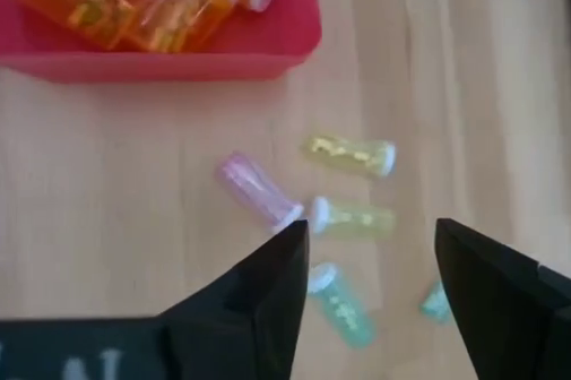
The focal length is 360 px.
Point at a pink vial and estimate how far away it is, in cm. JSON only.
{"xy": [241, 172], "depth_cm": 24.6}
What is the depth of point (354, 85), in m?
0.291
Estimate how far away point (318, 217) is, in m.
0.261
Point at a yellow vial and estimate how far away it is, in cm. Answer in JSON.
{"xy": [358, 157], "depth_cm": 28.1}
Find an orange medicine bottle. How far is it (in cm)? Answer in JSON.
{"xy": [83, 0], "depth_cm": 20.3}
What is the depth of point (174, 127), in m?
0.248
